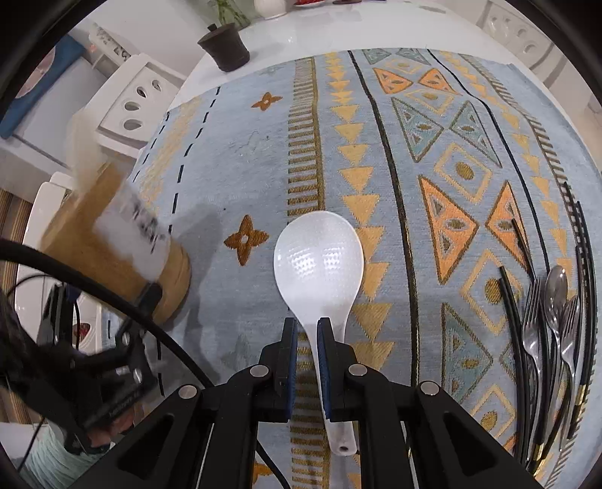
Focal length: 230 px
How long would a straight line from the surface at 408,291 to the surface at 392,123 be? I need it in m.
About 0.157 metres.
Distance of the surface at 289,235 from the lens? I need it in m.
About 0.177 metres.
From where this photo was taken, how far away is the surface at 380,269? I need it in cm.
About 15.7 centimetres.
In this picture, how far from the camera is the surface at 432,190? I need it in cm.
About 15.7 centimetres.
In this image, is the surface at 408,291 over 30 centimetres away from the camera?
No.
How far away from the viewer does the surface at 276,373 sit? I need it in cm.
About 7.6 centimetres.
